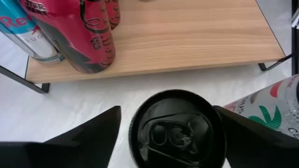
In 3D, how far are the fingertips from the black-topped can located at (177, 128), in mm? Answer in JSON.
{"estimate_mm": 25}
